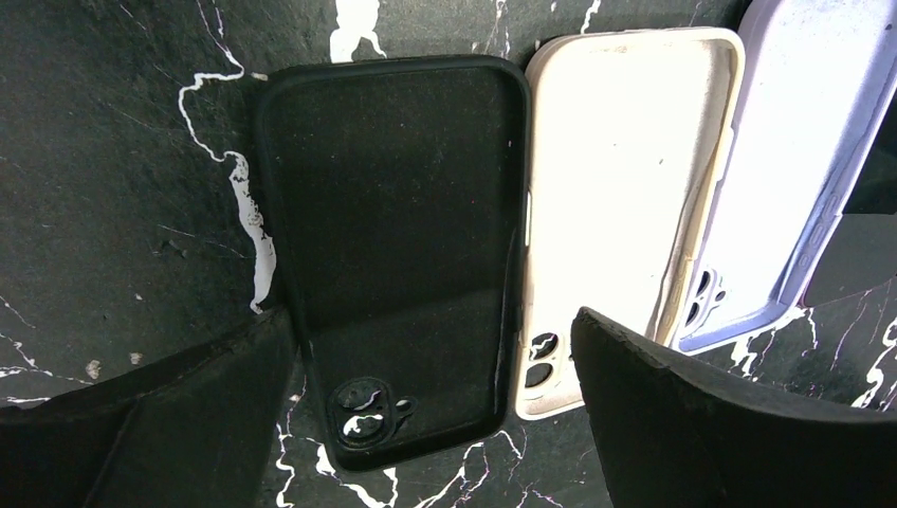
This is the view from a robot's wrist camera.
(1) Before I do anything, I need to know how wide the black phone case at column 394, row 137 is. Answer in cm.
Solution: I'd estimate 8.0cm.
